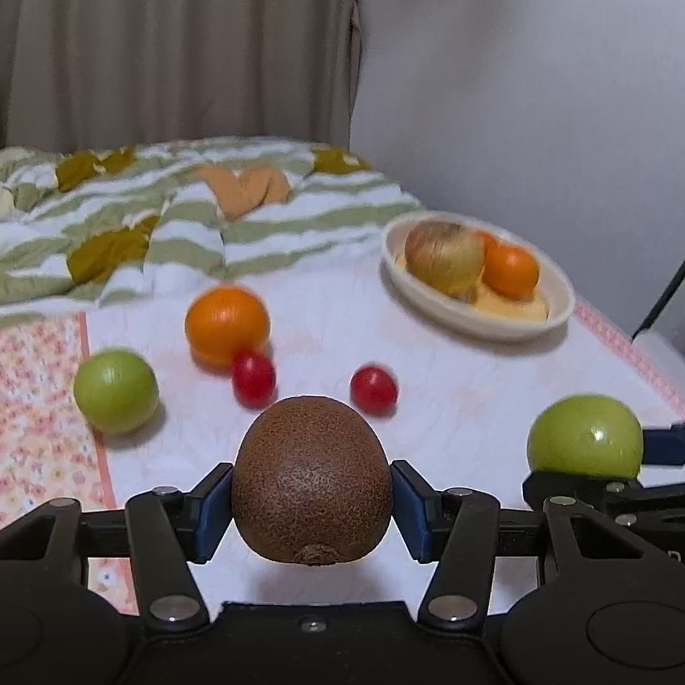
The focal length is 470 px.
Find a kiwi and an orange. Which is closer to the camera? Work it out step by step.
Kiwi: pixel (312, 477), depth ≈ 12.8 cm
Orange: pixel (228, 320), depth ≈ 30.3 cm
Comparison: 12.8 < 30.3
Answer: kiwi
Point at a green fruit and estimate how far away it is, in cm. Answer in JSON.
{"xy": [589, 434], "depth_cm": 16.6}
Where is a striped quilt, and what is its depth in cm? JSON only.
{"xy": [38, 234], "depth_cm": 73.3}
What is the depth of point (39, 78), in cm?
96.6
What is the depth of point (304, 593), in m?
0.22
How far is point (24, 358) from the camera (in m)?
0.31
